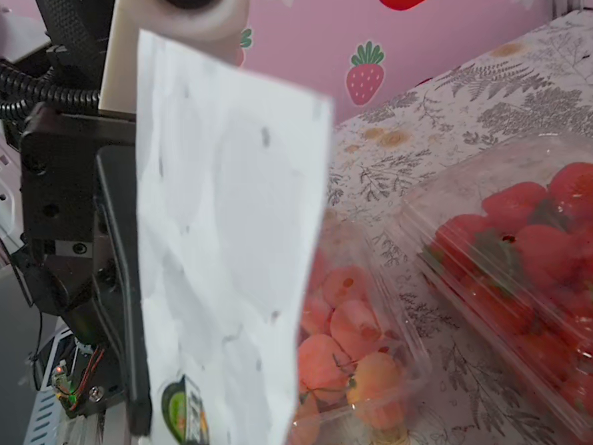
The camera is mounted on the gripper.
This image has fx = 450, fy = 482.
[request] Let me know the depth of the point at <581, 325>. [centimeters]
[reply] 27.8 cm
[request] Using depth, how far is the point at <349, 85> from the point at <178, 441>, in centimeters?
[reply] 73.6 cm
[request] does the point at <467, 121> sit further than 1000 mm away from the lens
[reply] no
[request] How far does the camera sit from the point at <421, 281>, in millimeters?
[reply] 430 mm
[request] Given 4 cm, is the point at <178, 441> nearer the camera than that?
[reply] no
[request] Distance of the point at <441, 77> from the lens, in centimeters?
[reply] 73.1 cm
